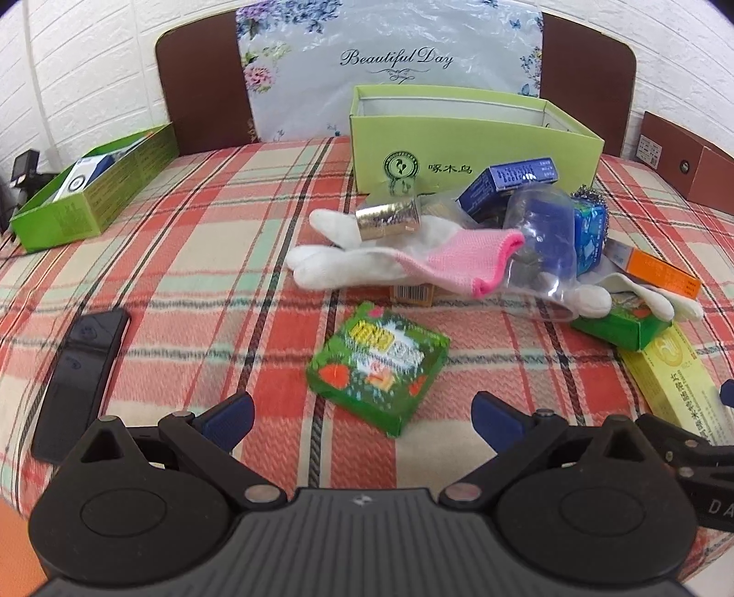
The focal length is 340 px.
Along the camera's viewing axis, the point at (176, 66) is 407 mm out.
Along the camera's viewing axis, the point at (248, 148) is 489 mm out.
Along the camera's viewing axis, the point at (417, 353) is 183 mm out.
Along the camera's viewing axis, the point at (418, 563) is 42 mm out.
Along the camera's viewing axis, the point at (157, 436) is 82 mm out.
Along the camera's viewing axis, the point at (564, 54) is 366 mm out.
